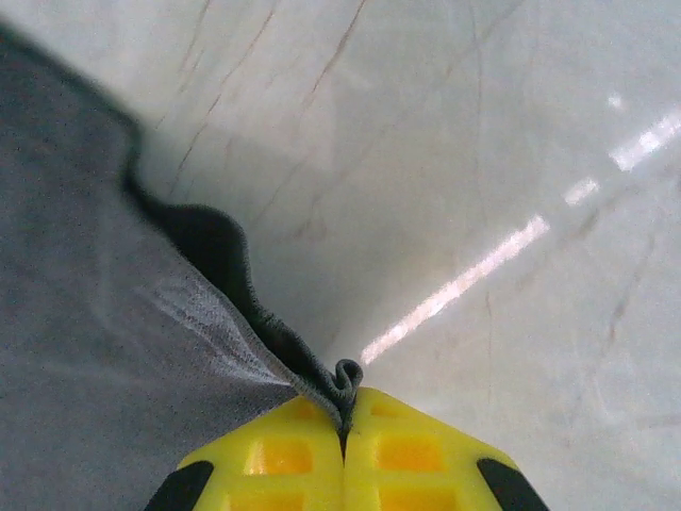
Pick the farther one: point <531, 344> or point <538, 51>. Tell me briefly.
The farther one is point <531, 344>.
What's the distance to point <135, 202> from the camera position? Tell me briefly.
Around 10.9 centimeters.
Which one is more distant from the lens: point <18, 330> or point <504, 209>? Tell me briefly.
It's point <18, 330>.
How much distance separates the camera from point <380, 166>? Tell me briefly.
Maybe 9.3 centimeters.
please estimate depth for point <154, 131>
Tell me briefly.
About 9.9 centimeters from the camera.
